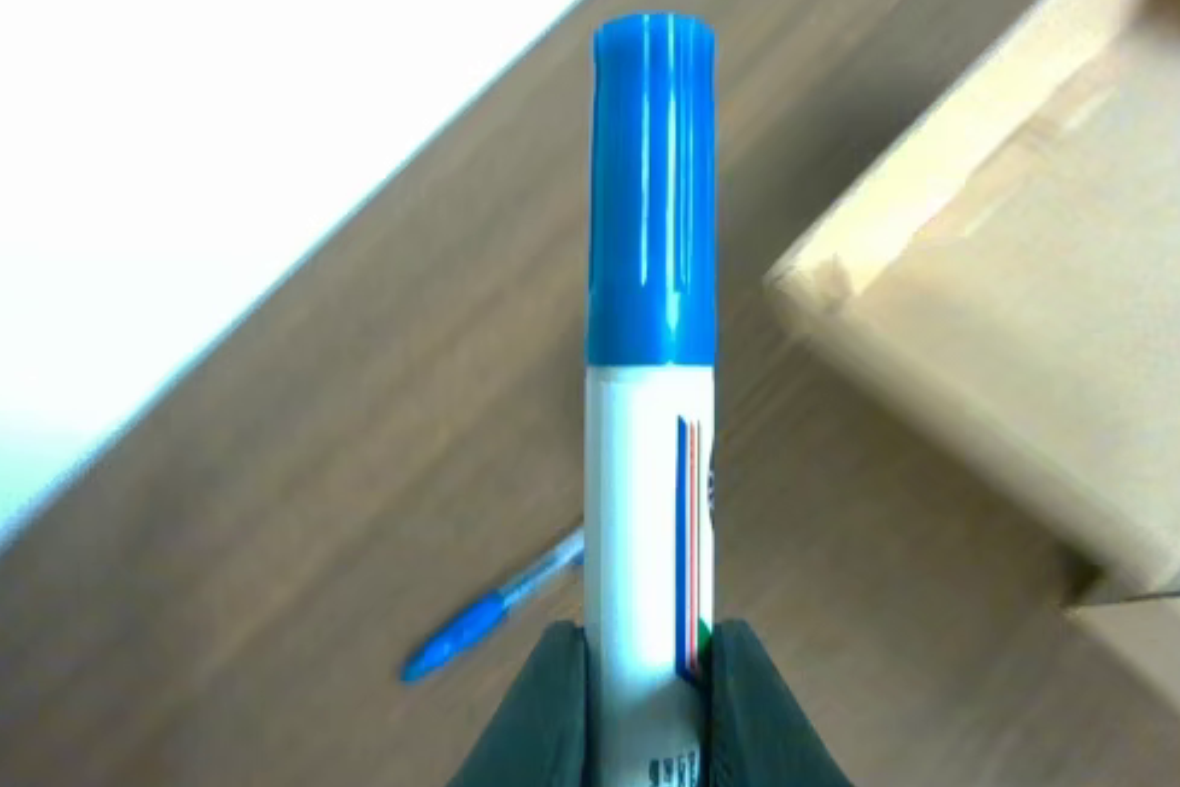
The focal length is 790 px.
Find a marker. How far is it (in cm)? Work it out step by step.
Pixel: (652, 47)
Edges: (587, 414), (713, 416)
Apparent size = sqrt((713 - 587)**2 + (416 - 414)**2) = 126 px
Physical size ~ 1.3 cm
Depth = focal length * physical size / apparent size = 790 * 1.3 / 126 = 8.2 cm
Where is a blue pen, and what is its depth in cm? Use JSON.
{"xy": [466, 631], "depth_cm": 34.3}
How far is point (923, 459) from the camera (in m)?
0.33
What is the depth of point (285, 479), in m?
0.40
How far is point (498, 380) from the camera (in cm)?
38.5
